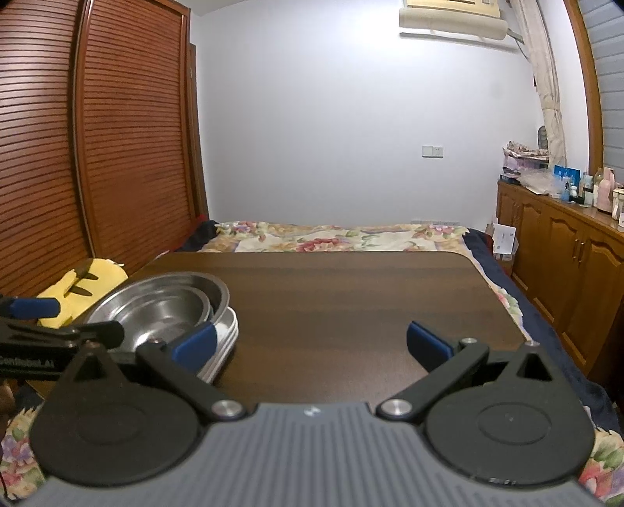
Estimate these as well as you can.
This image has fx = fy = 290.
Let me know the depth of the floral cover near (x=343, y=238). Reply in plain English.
The camera is 150.7 cm from the floral cover near (x=343, y=238).

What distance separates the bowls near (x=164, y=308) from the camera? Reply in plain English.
Close to 31.5 cm.

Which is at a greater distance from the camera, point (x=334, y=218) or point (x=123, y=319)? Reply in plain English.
The farther one is point (x=334, y=218).

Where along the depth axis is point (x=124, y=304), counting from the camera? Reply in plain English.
The depth is 29.8 cm.

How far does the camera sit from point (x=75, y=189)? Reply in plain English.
Looks like 75.0 cm.

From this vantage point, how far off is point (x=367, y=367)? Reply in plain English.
I'd say 27.8 cm.

